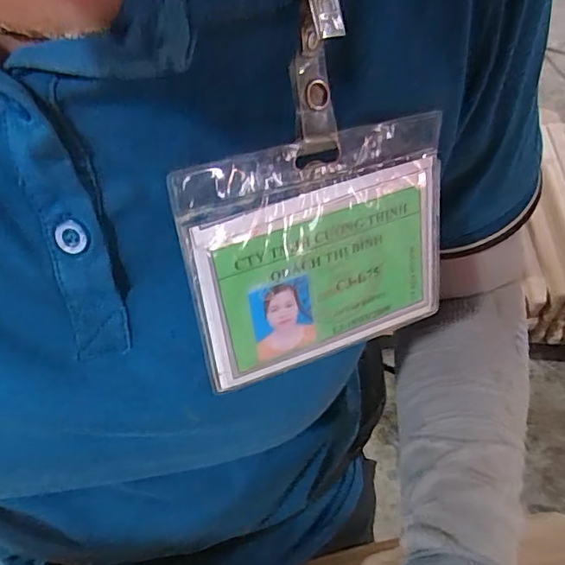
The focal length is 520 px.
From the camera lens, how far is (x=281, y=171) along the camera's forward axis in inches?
6.46

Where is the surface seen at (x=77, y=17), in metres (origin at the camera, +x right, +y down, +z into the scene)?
(-0.059, -0.077, 0.150)

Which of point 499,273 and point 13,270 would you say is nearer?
point 13,270

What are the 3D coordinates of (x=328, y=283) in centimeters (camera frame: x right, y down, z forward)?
(1.7, 0.0, 18.9)

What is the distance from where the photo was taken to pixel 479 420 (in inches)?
9.74

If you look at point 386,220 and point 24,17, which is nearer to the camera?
point 24,17

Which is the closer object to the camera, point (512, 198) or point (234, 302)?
point (234, 302)

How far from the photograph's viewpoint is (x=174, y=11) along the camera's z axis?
0.440ft

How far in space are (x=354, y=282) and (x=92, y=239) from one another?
9.3 centimetres

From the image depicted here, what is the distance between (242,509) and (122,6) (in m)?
0.250

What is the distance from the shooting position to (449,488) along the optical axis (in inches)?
8.62

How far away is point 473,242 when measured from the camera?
0.257 metres

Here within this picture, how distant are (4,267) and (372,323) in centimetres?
13.3

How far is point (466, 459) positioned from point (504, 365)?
0.064 metres

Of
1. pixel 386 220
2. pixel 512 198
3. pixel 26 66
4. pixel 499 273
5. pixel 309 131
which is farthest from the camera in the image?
pixel 499 273

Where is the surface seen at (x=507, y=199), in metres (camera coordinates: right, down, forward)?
(0.106, -0.039, 0.246)

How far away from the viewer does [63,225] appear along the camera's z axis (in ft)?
0.562

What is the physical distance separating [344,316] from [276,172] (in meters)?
0.063

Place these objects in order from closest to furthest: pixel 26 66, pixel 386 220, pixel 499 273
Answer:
pixel 26 66 < pixel 386 220 < pixel 499 273

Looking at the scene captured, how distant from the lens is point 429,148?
185 mm

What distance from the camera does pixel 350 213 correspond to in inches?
7.18

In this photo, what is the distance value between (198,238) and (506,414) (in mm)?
179

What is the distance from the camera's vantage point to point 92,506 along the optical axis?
25.1 cm
